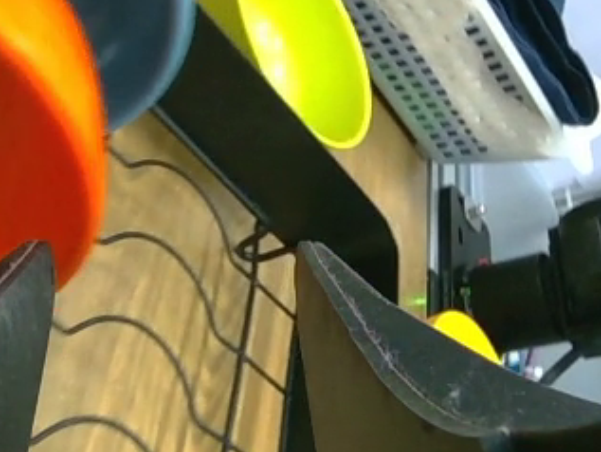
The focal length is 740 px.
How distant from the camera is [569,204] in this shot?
2.822 feet

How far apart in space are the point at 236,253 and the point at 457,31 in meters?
0.214

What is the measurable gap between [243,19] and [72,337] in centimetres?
15.2

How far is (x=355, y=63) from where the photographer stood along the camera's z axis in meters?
0.406

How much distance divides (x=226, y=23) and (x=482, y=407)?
0.905ft

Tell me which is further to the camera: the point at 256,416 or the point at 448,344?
the point at 256,416

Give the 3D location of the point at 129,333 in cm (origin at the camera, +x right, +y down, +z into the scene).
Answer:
(-6.5, 4.1, 28.0)

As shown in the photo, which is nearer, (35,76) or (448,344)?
(448,344)

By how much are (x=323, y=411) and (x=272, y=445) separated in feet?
0.736

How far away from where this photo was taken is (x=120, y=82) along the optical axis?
0.200m

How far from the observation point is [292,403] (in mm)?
347

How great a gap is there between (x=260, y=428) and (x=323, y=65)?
0.196m

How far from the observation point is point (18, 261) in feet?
0.414

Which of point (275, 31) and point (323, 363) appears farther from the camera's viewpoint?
point (275, 31)

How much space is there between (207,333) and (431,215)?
288mm

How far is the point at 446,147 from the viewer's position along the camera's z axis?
56.0 cm

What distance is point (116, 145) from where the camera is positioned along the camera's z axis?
300 mm

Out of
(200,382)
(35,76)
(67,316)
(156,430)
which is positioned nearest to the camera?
(35,76)

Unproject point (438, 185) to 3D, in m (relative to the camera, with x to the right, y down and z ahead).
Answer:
(0.104, -0.032, 0.587)

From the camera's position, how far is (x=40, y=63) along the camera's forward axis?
4.68 inches

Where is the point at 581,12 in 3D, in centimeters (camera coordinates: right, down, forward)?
(26.0, -20.0, 71.3)

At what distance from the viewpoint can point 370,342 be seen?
0.096 meters

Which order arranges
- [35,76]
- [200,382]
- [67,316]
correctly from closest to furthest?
1. [35,76]
2. [67,316]
3. [200,382]
